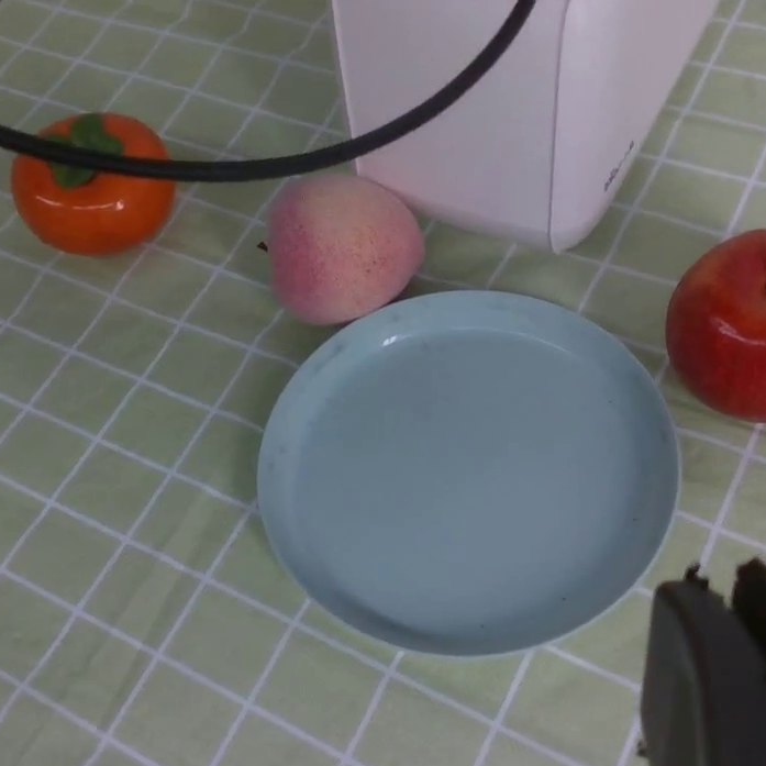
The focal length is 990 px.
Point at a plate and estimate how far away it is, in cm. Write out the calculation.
Position in the image: (470, 448)
Edges: (257, 474), (679, 474)
Size in the image = 679 - 257 = 422 px
Actual size ≈ 18.7 cm
Depth = focal length × actual size / size in the image = 990 × 18.7 / 422 = 43.9 cm
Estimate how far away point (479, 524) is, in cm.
44.8
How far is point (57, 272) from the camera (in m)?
0.587
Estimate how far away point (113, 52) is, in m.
0.684
